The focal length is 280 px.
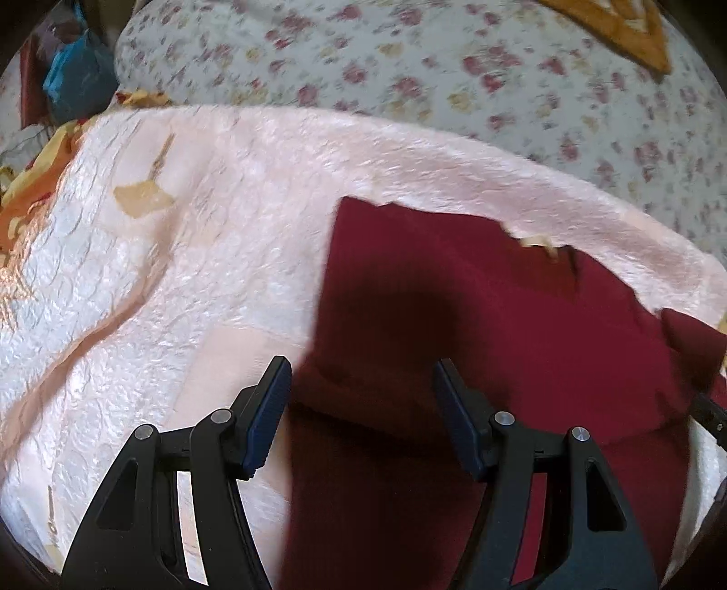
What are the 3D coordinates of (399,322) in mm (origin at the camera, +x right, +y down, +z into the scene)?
(21, 13, 147)

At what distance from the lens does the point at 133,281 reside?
0.171 m

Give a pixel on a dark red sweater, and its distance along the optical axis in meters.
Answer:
[500, 317], 0.156 meters

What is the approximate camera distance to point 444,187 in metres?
0.246

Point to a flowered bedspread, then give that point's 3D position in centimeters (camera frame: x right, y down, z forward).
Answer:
(409, 81), at (5.3, -23.2, 23.1)

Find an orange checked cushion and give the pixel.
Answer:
(626,32)

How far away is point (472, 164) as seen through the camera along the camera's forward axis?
0.226 meters

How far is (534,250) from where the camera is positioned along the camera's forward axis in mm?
237

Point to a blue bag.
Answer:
(77, 81)

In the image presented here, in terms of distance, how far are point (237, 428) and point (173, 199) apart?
0.736 feet

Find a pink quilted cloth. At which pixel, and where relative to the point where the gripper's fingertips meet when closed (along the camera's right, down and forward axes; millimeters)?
[204,282], offset (-123, -47, 66)

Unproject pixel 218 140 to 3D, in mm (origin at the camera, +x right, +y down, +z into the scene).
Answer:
(-148, -165, 232)

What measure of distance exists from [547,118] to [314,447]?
1.203 feet

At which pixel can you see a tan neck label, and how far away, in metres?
(538, 240), 0.244 metres

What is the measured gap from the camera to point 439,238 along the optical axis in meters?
0.216

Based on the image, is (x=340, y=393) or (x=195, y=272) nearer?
(x=340, y=393)

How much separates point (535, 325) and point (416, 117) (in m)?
0.230

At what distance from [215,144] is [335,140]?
127 millimetres

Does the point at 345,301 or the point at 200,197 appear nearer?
the point at 345,301

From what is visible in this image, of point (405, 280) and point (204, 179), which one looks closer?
point (405, 280)

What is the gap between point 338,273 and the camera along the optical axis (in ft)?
0.540

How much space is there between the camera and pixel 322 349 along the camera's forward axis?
139 mm

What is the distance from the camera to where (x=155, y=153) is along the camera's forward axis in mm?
197
